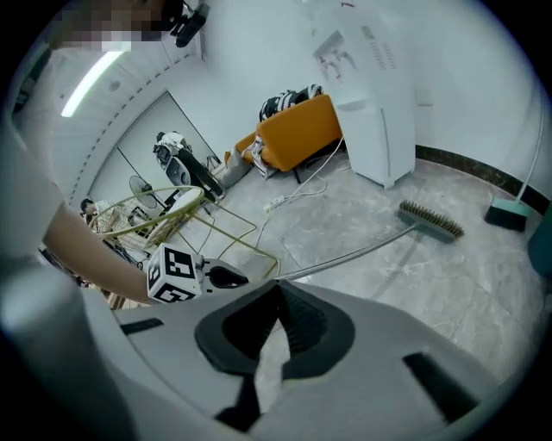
What distance separates the spot at (252,141) from the spot at (335,250), in cm? Just the number.
Answer: 230.9
Depth estimate for the spot at (197,287), please. Use cm. Just the number.
Answer: 16.7
depth from camera for the spot at (295,182)
Use cm. Just the number.
Answer: 112.8
